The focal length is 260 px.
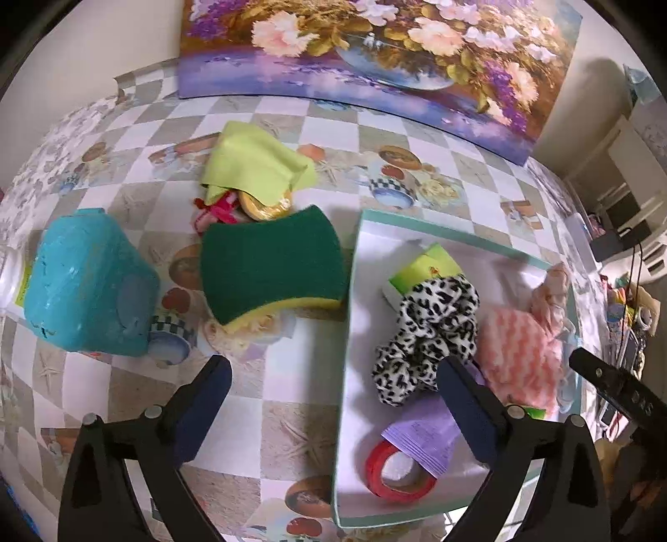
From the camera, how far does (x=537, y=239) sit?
10.95 inches

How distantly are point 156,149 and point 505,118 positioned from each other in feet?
1.663

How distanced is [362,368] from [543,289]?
0.203m

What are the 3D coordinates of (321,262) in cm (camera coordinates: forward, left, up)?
(17.3, 0.7, 1.6)

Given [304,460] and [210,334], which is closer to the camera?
[304,460]

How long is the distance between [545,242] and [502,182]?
4.39 inches

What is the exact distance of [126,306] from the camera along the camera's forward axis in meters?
0.121

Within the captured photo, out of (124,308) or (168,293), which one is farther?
(168,293)

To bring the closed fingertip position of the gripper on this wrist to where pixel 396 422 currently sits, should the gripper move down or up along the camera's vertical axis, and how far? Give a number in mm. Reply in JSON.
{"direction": "down", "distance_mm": 51}

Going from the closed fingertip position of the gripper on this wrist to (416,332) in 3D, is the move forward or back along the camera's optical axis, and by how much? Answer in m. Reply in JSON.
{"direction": "forward", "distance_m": 0.024}

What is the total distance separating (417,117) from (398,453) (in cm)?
41.1

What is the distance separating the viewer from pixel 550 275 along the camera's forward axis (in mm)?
189

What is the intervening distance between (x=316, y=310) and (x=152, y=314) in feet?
0.432

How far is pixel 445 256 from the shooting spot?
197 millimetres

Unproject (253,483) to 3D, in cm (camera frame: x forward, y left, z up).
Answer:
(13.8, 5.7, -14.1)

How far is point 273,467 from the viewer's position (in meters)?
0.145

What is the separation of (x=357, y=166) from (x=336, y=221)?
0.079m

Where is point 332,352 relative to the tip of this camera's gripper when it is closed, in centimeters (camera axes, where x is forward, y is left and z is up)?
(5.2, 0.0, -1.3)

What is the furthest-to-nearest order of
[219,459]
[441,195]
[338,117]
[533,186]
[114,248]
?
[533,186]
[338,117]
[441,195]
[219,459]
[114,248]

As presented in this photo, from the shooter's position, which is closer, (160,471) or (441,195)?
(160,471)

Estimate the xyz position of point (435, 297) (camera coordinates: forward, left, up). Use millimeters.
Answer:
(142, -61, -7)

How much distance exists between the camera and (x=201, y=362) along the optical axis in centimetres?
16.3

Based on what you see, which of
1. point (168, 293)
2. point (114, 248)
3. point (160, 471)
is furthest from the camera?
point (168, 293)

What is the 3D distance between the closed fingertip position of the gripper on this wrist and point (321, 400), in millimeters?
60

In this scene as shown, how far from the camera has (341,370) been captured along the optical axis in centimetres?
17.9

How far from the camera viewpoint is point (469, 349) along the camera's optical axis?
146 millimetres

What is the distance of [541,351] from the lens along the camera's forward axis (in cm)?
16.7
